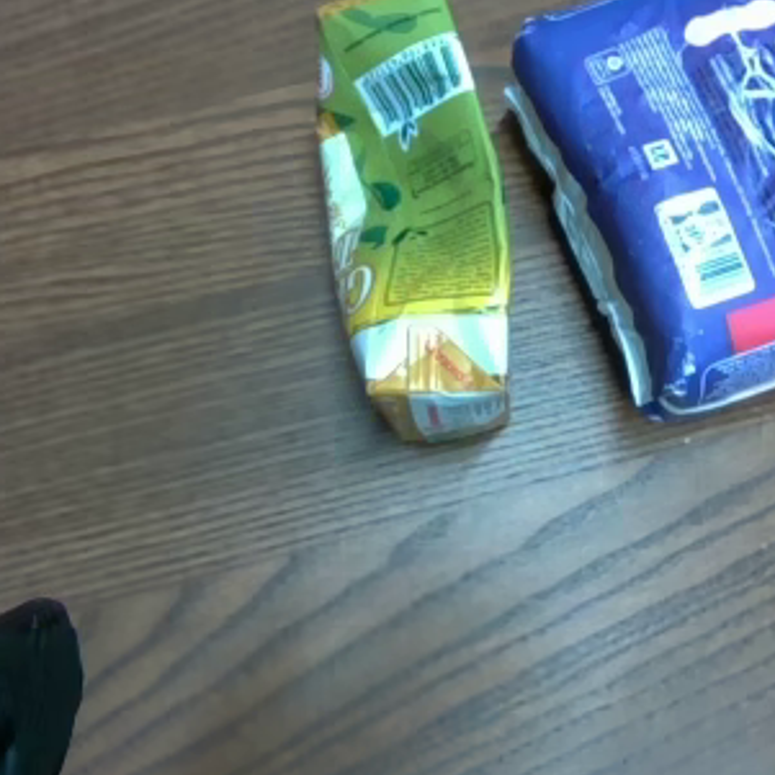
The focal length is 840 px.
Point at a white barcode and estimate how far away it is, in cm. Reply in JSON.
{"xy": [696, 225], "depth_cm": 23.6}
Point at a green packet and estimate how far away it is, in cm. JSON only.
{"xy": [410, 168], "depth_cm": 24.0}
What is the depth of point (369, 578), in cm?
25.9
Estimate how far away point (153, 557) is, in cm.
25.8
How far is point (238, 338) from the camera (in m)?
0.28
